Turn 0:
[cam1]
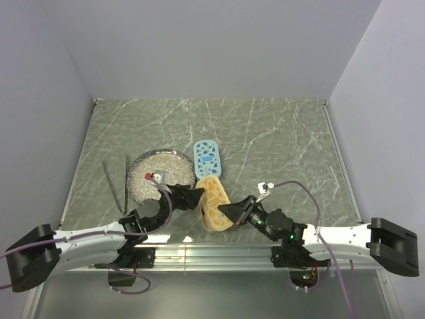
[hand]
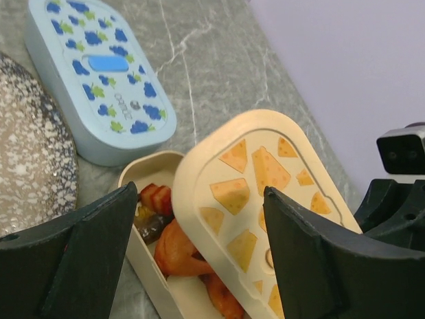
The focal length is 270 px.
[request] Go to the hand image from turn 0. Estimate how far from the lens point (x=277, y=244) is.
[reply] 4.7 inches
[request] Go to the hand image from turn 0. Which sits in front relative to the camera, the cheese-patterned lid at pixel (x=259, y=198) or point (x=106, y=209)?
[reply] point (x=106, y=209)
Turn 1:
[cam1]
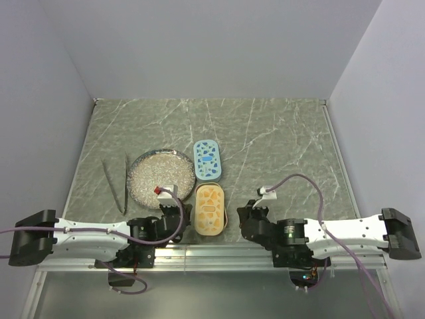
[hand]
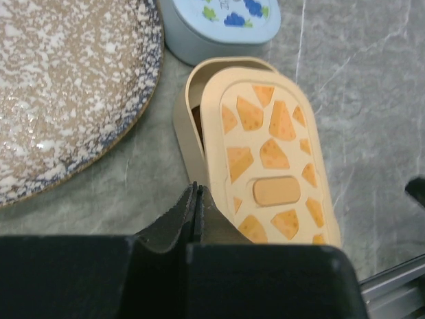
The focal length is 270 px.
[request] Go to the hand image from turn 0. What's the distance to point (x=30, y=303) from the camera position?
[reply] 2.6 inches
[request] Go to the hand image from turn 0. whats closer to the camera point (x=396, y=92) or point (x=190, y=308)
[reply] point (x=190, y=308)
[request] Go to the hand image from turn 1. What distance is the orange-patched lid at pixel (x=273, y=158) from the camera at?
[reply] 7.6 inches
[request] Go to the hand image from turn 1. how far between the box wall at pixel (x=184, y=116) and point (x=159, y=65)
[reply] 2.0 inches
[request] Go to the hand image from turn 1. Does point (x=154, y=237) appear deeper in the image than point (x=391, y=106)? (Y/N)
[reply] N
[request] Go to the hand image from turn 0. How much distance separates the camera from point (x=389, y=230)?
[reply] 7.7 inches
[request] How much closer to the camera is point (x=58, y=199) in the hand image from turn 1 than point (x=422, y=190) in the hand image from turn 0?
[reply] 1.5 inches
